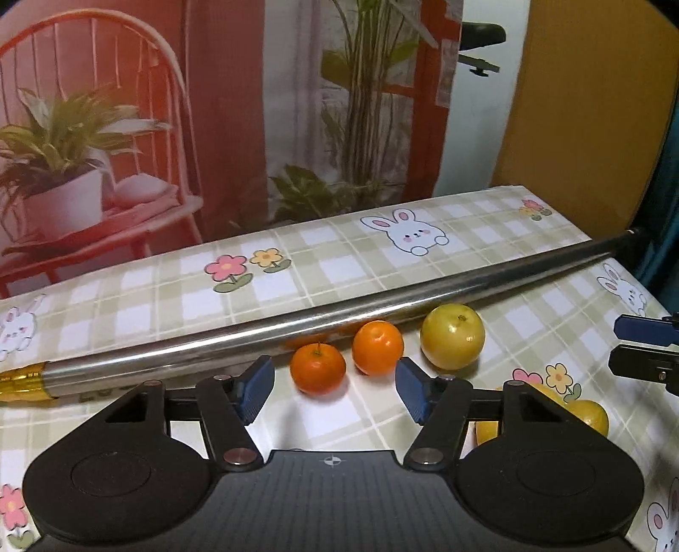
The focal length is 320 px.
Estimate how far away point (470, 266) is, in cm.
29.4
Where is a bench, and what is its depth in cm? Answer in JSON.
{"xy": [348, 263], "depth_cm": 28.8}
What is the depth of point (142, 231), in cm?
41.4
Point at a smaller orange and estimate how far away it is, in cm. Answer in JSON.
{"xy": [317, 367], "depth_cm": 18.1}
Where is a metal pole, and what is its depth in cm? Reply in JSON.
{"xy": [340, 319], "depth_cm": 20.8}
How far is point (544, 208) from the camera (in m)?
0.414
